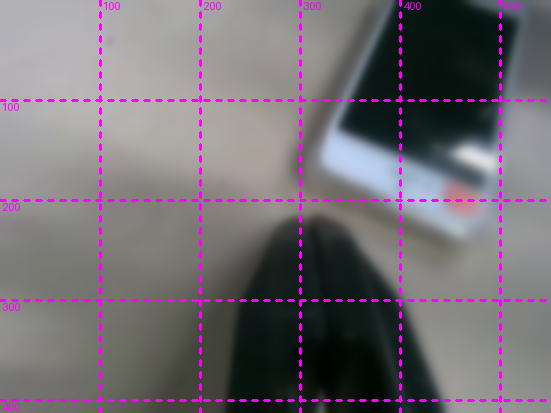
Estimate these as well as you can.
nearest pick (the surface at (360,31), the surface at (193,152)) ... The surface at (193,152)
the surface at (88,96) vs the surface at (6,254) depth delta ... 25 mm
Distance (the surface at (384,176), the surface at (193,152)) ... 60 mm
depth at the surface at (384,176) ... 106 mm
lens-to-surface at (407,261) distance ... 100 mm
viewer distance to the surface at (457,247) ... 104 mm
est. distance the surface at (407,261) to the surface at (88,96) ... 114 mm
